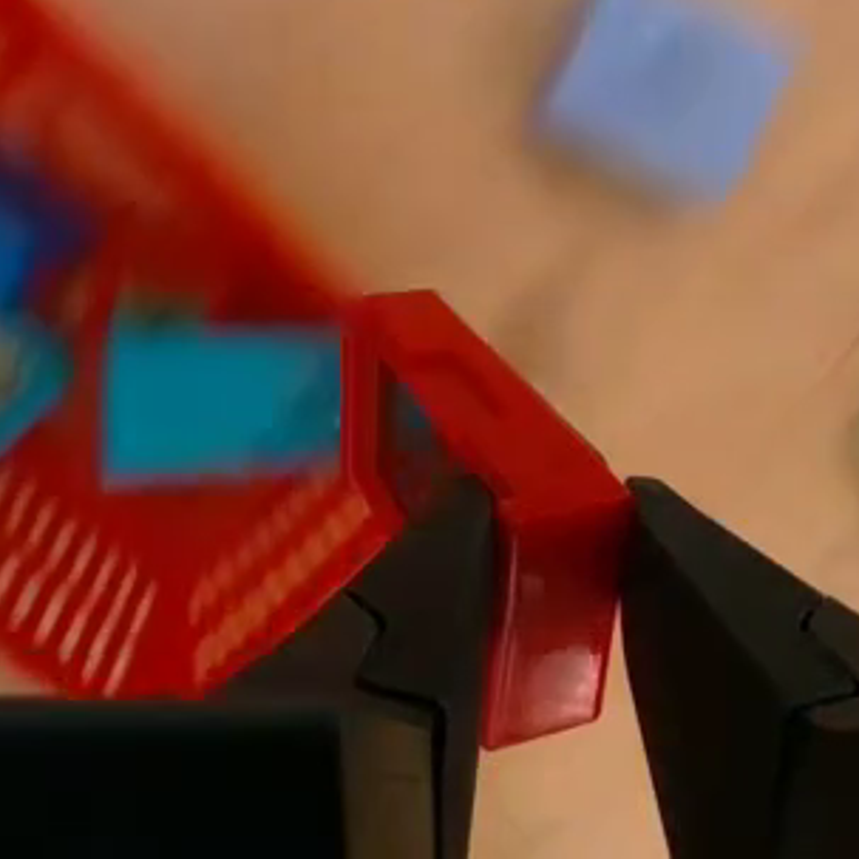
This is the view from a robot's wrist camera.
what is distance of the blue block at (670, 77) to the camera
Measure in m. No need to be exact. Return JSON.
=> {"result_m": 0.23}
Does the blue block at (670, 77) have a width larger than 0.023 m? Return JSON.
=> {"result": true}
